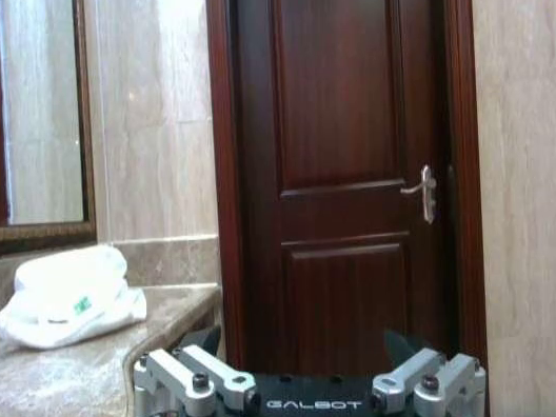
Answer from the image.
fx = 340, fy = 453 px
How much distance separates the camera from the spot at pixel column 98, row 144 in centimeters? Answer in JSON. Answer: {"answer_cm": 118}
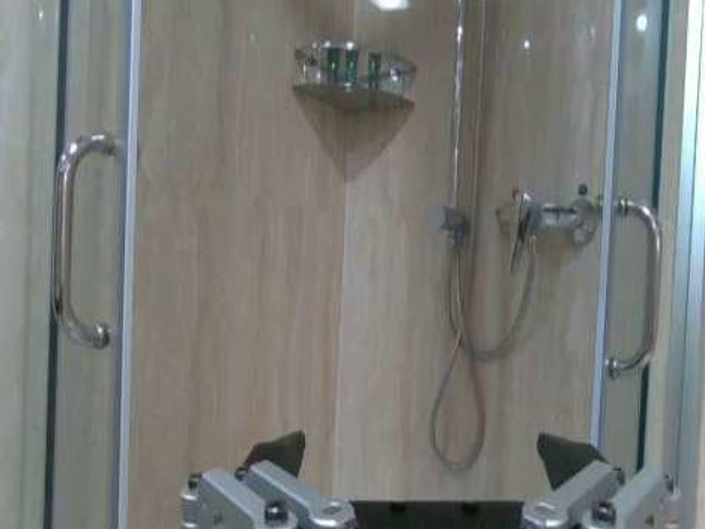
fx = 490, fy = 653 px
How much distance separates the camera from the spot at pixel column 241, row 182 in centimeters? Answer in JSON. Answer: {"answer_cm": 117}
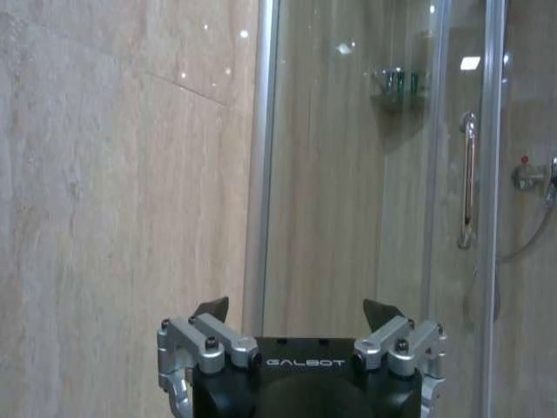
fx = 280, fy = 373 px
How much distance separates the camera from the spot at pixel column 480, row 152 in centimeters? Answer in JSON. Answer: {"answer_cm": 44}
